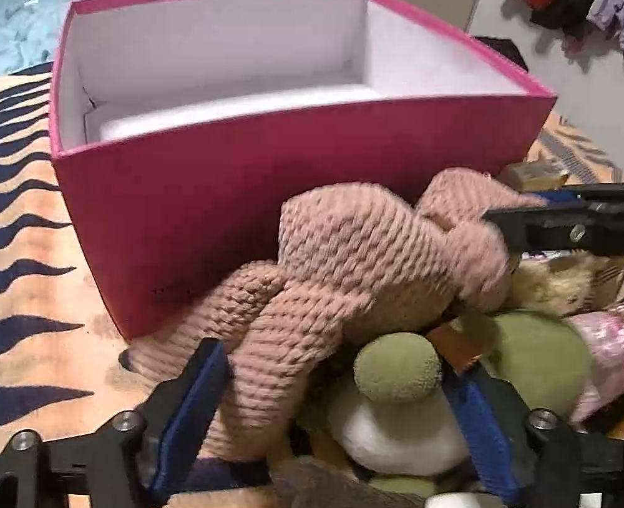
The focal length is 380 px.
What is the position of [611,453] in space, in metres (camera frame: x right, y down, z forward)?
(0.064, 0.044, 0.056)

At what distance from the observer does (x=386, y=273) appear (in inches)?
4.46

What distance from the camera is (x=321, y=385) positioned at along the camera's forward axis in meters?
0.14

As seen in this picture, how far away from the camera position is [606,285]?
0.19 m

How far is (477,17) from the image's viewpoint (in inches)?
59.62

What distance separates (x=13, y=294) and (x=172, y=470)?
0.16 meters

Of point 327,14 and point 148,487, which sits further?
point 327,14

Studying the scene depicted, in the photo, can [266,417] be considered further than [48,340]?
No

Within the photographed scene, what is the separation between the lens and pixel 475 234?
0.13 m

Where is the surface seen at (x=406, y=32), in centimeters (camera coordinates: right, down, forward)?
(8.6, -20.7, 30.8)

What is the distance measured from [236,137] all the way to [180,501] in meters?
0.14

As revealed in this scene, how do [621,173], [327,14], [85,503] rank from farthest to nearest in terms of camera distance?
[621,173]
[327,14]
[85,503]

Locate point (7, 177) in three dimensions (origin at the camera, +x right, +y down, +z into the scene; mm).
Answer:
(-233, -55, 221)

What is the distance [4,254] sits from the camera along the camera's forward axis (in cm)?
17.8

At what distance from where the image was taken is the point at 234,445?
0.12 metres

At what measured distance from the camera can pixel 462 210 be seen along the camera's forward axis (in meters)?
0.14

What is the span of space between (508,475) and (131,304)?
0.15 m

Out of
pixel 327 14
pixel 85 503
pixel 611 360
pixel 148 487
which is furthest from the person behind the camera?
pixel 327 14

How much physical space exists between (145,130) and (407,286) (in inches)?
9.86

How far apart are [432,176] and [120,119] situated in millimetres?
249

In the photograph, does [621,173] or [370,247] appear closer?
[370,247]

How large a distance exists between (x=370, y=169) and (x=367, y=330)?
0.08m

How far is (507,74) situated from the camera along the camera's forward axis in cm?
23.9
